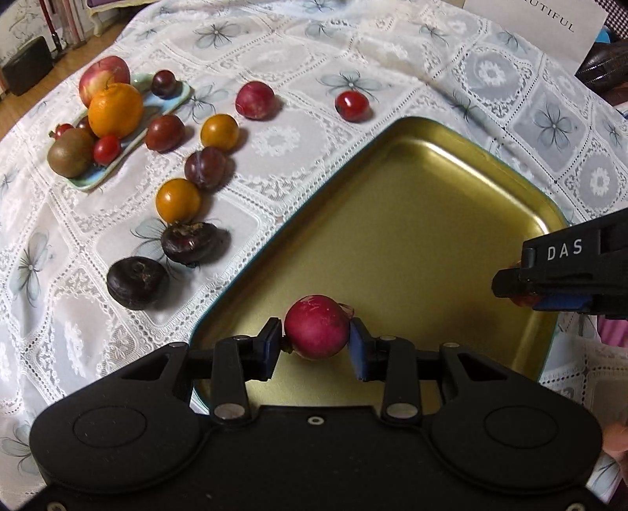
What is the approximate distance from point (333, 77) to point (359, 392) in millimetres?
339

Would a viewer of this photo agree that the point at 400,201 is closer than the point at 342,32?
Yes

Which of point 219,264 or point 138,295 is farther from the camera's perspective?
point 219,264

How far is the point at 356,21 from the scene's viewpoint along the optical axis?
0.379 meters

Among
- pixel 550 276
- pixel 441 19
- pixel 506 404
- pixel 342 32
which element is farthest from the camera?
pixel 441 19

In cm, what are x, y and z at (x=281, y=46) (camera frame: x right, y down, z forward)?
(-5.3, -30.8, 34.9)

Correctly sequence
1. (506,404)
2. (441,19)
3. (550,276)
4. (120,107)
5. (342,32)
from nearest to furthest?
(506,404) < (550,276) < (120,107) < (342,32) < (441,19)

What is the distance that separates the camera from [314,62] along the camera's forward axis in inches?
12.97

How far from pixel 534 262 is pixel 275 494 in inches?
5.16

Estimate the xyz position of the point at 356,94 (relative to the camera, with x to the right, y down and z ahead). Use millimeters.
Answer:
(40, -166, 268)

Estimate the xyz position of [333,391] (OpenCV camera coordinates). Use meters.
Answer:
(0.011, 0.089, 0.178)

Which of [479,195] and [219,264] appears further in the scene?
[479,195]

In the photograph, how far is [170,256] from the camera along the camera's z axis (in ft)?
0.625

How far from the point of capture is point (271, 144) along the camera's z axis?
26.0cm

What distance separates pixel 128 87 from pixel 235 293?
267 millimetres

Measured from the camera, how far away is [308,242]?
220 millimetres

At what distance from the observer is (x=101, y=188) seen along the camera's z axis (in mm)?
232

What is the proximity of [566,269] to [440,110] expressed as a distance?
290 mm

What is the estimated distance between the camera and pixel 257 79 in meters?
0.308

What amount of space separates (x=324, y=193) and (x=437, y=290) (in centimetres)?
11.4

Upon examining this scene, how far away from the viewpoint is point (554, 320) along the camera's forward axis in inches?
6.54

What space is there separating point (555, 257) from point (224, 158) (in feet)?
0.806

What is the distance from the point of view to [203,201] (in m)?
0.236
